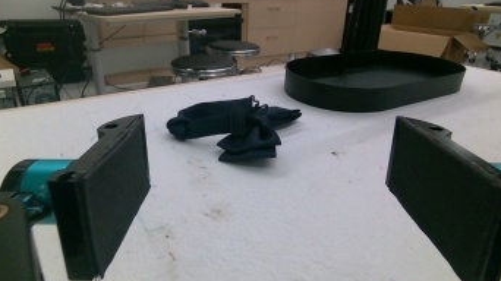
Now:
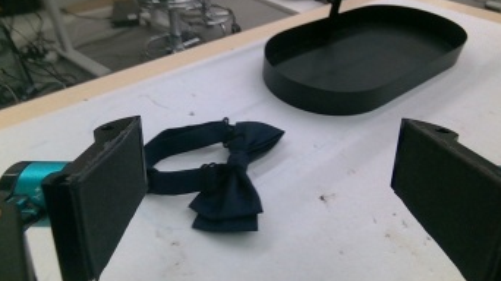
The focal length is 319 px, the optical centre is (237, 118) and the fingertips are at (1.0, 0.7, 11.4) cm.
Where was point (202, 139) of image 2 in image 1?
[231, 110]
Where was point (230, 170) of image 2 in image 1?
[254, 124]
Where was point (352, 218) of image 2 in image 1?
[360, 165]
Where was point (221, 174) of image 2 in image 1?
[247, 125]
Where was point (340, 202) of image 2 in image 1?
[350, 156]
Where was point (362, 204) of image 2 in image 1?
[369, 158]
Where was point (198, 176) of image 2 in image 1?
[228, 120]
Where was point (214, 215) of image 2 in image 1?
[239, 148]
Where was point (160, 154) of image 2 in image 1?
[195, 117]
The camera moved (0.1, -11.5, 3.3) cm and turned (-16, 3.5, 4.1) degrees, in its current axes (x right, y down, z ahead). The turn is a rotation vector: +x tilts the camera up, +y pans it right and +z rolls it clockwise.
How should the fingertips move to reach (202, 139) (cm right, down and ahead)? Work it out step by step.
Match in image 1: (231, 110)
Lens distortion: small
With the camera's turn undone = (231, 110) rotated by (16, -3.5, -4.1) degrees = (207, 19)
Disparity in y = 19 − 139 = -120 px
Pixels from centre = 19 − 118 = -99 px
Depth = (focal length × move down − pixels from centre × move ahead) ÷ disparity = (319 × (-11.5) − (-99) × 3.3) ÷ (-120) = (-3668.5 − (-326.7)) ÷ (-120) = -3341.8 ÷ (-120) = 27.8 cm
Right of the camera = (x − centre x) × depth ÷ focal length = (202 − 237) × 27.8 ÷ 319 = -3.1 cm
Down from the camera = (y − centre y) × depth ÷ focal length = (139 − 118) × 27.8 ÷ 319 = 1.8 cm
Offset = (right, down, depth) − fingertips = (-3.1, 1.8, 27.8) − (1.0, 0.7, 11.4) = (-4.1, 1.1, 16.4) cm
Between the fingers? no
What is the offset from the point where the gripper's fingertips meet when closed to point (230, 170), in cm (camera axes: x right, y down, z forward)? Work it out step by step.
Match in image 1: (254, 124)
Lens distortion: small
With the camera's turn undone = (254, 124) rotated by (16, -3.5, -4.1) degrees = (232, 33)
Disparity in y = 33 − 170 = -137 px
Pixels from centre = 33 − 118 = -85 px
Depth = (focal length × move down − pixels from centre × move ahead) ÷ disparity = (319 × (-11.5) − (-85) × 3.3) ÷ (-137) = (-3668.5 − (-280.5)) ÷ (-137) = -3388 ÷ (-137) = 24.7 cm
Right of the camera = (x − centre x) × depth ÷ focal length = (230 − 237) × 24.7 ÷ 319 = -0.5 cm
Down from the camera = (y − centre y) × depth ÷ focal length = (170 − 118) × 24.7 ÷ 319 = 4.0 cm
Offset = (right, down, depth) − fingertips = (-0.5, 4.0, 24.7) − (1.0, 0.7, 11.4) = (-1.5, 3.3, 13.3) cm
Between the fingers? no
